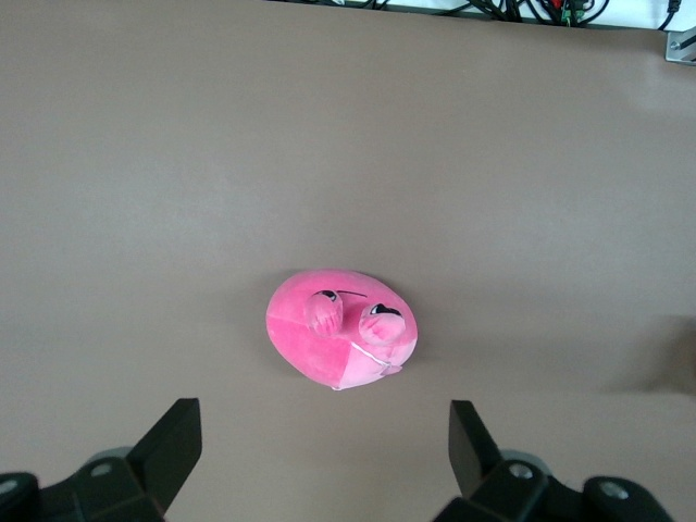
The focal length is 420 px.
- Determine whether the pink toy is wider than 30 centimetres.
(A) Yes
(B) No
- (B)
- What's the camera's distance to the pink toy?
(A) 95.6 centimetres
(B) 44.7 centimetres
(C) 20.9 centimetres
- (B)
